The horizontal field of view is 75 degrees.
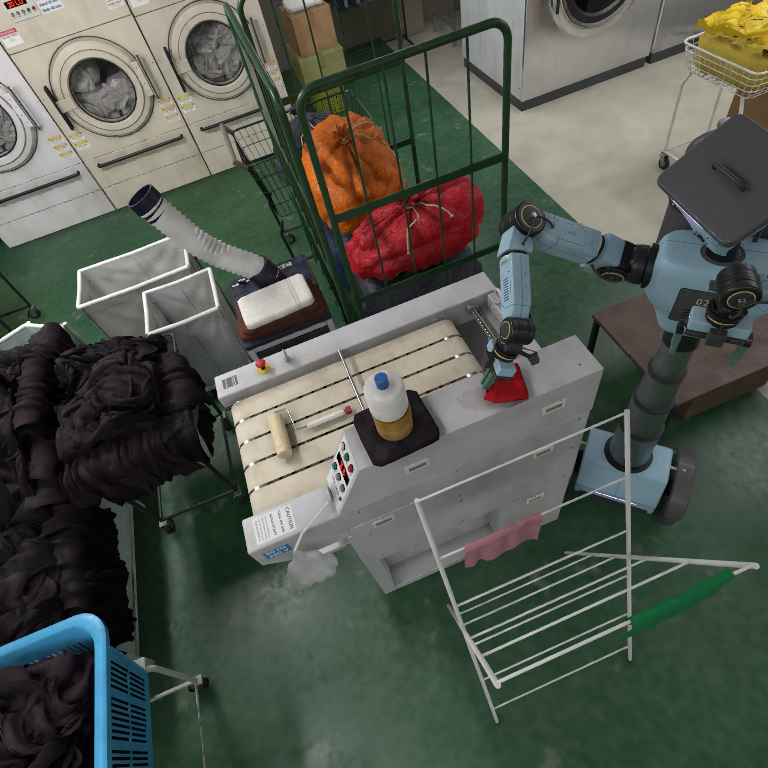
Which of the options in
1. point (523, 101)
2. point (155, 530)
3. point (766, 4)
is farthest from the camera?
point (523, 101)

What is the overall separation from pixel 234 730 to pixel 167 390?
1.503 meters

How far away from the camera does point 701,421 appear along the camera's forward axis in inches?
103.03

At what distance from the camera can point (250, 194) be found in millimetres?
4653

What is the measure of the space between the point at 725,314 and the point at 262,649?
90.25 inches

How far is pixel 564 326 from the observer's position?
313.2cm

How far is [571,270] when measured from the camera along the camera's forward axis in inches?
133.78

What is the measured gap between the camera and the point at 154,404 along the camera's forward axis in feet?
6.744

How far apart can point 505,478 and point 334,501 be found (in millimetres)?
634

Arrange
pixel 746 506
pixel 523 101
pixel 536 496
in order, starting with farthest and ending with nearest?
pixel 523 101, pixel 746 506, pixel 536 496

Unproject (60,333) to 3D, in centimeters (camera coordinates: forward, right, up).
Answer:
(269.3, -173.9, 27.1)

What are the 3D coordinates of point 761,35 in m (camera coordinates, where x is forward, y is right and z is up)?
(2.843, 2.142, 1.977)

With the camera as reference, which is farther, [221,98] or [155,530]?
[221,98]

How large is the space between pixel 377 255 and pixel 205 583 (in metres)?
1.874

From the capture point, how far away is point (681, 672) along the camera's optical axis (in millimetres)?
2017

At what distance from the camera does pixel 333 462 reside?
5.145 ft

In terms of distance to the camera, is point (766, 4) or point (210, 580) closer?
point (210, 580)

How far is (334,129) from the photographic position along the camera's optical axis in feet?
8.927

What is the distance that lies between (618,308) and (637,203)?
1.462 meters

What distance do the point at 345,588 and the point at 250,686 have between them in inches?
22.94

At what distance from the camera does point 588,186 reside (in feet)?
12.731

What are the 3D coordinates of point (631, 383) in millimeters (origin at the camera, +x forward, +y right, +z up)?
(2818, 1392, 3)
